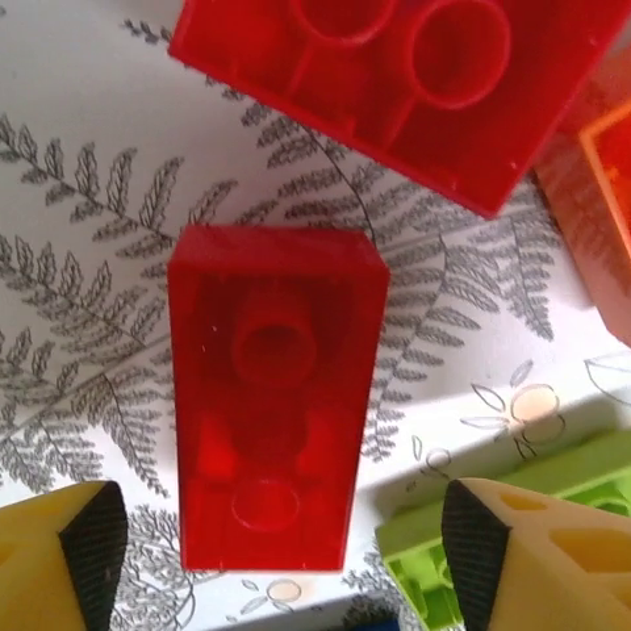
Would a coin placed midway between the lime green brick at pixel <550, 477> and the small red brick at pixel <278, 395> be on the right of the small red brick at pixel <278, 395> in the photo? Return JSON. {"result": "yes"}
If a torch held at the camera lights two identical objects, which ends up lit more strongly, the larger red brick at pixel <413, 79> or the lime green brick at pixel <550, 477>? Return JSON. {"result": "the larger red brick"}
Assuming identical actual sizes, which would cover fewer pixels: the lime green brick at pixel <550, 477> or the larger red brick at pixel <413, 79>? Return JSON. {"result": "the lime green brick"}
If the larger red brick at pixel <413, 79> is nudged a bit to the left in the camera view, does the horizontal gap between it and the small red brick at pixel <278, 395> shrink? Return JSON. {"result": "yes"}
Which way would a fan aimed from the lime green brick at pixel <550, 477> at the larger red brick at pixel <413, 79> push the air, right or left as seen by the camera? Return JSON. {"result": "left"}
